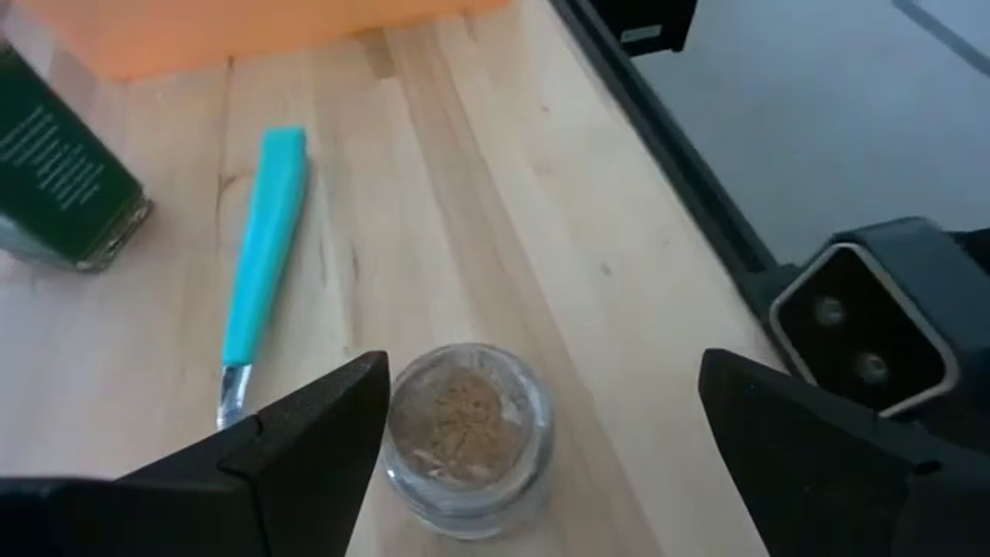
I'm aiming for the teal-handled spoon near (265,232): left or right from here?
left
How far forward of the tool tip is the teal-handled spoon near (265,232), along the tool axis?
0.087m
